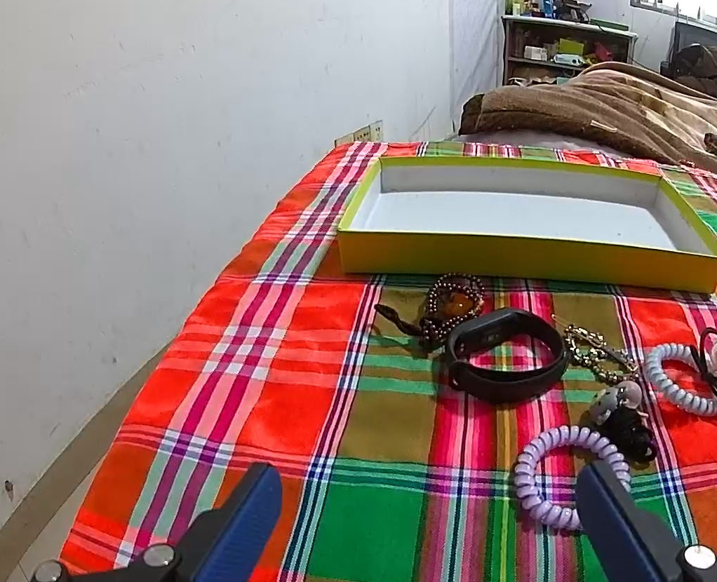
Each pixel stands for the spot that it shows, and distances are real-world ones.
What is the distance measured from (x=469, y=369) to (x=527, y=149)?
0.379 metres

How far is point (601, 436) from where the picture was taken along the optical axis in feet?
0.559

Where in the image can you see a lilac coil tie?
(556,478)

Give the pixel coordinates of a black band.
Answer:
(506, 353)

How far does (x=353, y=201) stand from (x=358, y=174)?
0.142 m

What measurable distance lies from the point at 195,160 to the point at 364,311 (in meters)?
0.792

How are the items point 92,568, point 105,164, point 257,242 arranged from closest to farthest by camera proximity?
point 92,568, point 257,242, point 105,164

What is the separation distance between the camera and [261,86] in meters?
0.975

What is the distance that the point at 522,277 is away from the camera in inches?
10.78

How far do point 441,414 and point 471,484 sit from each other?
4.2cm

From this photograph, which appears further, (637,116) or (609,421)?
(637,116)

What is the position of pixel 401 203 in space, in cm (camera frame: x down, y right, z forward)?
(-7.9, 3.7, 38.5)

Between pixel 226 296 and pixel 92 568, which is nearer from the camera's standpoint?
pixel 92 568

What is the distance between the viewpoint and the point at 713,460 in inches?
5.58

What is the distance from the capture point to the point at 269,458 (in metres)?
0.189

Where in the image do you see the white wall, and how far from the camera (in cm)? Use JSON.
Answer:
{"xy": [117, 113], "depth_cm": 70.1}

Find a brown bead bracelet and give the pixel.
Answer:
[453,303]

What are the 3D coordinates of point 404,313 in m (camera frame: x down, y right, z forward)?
(0.014, 0.028, 0.262)

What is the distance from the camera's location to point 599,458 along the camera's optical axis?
166mm

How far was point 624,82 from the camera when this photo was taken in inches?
37.71

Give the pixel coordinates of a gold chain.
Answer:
(595, 348)

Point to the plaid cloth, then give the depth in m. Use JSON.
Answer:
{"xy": [363, 498], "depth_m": 0.167}

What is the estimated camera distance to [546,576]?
0.410 ft
